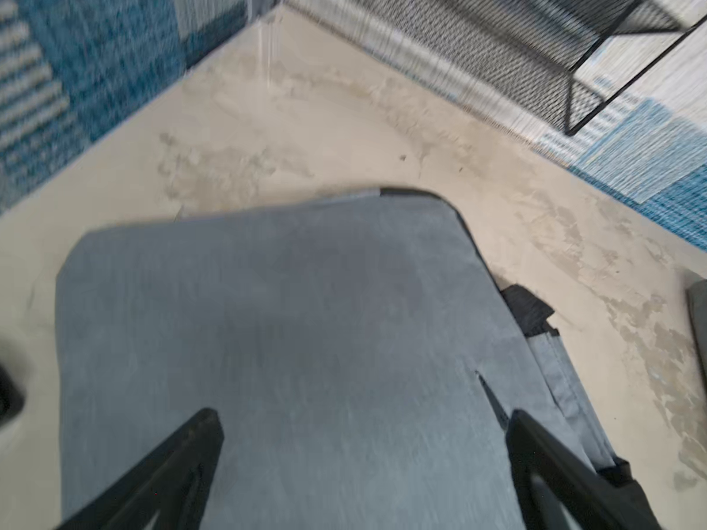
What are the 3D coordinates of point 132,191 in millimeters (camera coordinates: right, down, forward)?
(-174, -55, 243)

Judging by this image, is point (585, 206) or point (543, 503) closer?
point (543, 503)

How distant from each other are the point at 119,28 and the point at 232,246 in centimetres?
22.7

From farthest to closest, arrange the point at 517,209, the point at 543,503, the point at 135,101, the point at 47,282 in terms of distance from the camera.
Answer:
the point at 517,209
the point at 135,101
the point at 47,282
the point at 543,503

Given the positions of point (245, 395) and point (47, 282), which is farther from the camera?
point (47, 282)

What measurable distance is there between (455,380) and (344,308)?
88 millimetres

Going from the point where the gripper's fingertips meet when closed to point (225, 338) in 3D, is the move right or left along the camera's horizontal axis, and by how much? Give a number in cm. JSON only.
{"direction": "left", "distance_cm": 8.2}

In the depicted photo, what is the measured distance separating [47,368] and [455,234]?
0.30 m

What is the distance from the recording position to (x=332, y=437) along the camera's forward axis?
174 mm

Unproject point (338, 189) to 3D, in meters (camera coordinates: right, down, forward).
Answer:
(-0.014, -0.070, 0.291)

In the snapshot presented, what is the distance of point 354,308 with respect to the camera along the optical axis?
212 mm

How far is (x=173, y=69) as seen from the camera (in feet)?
1.03

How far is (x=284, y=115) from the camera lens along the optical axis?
0.32 m

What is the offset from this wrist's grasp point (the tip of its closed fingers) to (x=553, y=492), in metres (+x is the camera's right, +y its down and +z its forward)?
(0.039, -0.001, -0.032)

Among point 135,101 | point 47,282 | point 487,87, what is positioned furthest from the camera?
point 487,87

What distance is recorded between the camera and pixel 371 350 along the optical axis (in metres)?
0.20

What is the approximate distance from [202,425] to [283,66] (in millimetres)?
376

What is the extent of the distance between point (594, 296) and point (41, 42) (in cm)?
54.3

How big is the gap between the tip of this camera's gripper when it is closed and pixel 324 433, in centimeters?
9.1

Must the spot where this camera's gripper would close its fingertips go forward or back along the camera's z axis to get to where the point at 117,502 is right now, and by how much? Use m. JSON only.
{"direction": "back", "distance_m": 0.037}

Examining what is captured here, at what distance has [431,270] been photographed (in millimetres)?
244

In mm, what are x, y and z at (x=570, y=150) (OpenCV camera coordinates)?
(333, -164, 433)

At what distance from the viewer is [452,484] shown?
170 mm

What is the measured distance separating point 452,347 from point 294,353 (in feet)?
0.35

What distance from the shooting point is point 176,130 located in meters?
0.28

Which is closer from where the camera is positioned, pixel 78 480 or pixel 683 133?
pixel 78 480

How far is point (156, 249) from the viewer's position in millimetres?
194
